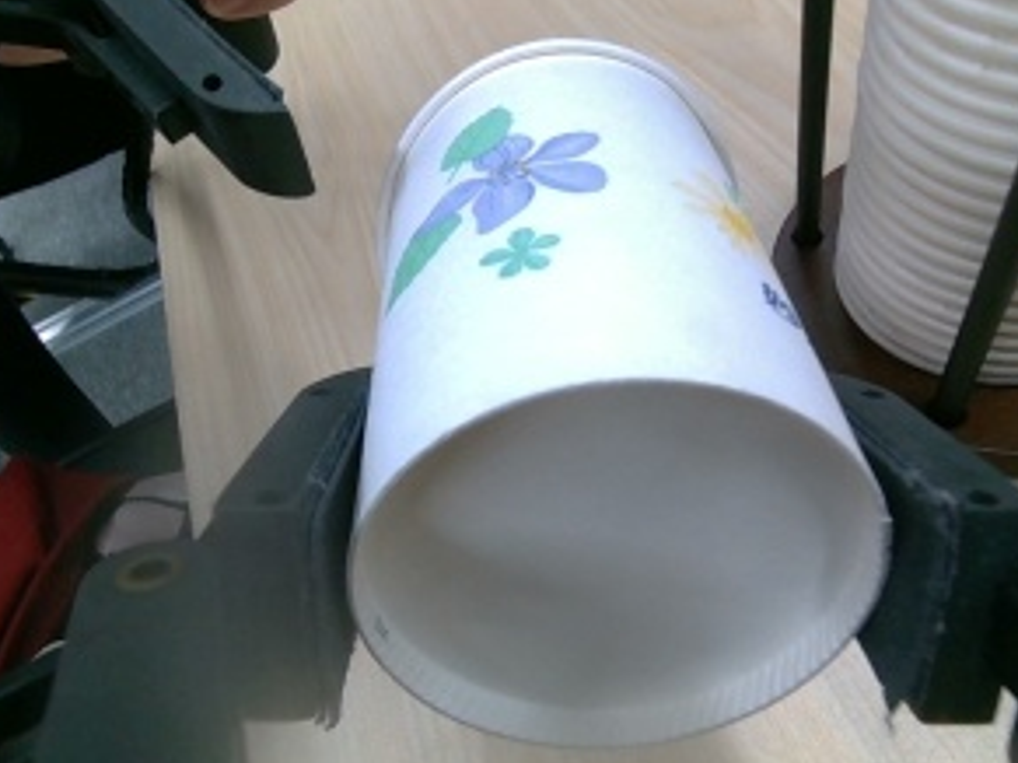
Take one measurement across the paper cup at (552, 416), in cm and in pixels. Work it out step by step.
True span ~ 4.2 cm
Edges: (357, 507), (788, 307)
Apparent span = sqrt((788 - 357)**2 + (507 - 307)**2) = 475 px
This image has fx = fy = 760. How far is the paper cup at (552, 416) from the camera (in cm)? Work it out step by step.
Depth = focal length * true span / apparent span = 760 * 4.2 / 475 = 6.7 cm
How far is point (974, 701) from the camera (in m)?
0.068
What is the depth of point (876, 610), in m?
0.073
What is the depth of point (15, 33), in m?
0.123
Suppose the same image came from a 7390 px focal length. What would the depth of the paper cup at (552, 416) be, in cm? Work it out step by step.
Depth = focal length * true span / apparent span = 7390 * 4.2 / 475 = 65.3 cm
